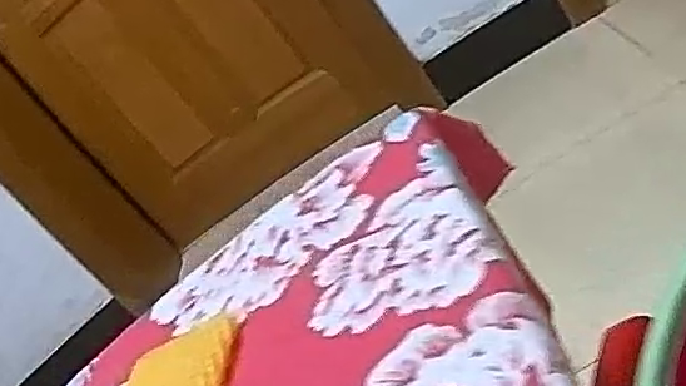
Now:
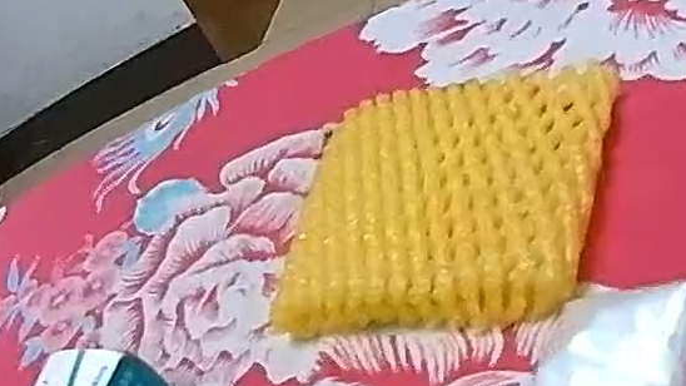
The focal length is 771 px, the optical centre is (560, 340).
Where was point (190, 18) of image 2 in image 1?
[108, 294]
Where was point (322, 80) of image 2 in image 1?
[135, 349]
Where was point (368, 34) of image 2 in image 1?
[154, 315]
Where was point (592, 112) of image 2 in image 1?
[220, 338]
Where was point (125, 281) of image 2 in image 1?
out of view
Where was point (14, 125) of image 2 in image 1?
out of view
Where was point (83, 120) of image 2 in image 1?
out of view
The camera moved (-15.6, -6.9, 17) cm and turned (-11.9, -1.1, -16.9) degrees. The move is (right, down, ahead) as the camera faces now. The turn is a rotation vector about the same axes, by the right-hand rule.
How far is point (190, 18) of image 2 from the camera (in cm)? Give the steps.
Same point in image 1: (108, 294)
Lens distortion: too large to triangulate
Estimated depth ≈ 151.8 cm
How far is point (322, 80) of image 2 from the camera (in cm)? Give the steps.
Same point in image 1: (135, 349)
Lens distortion: too large to triangulate
Estimated depth ≈ 26.8 cm
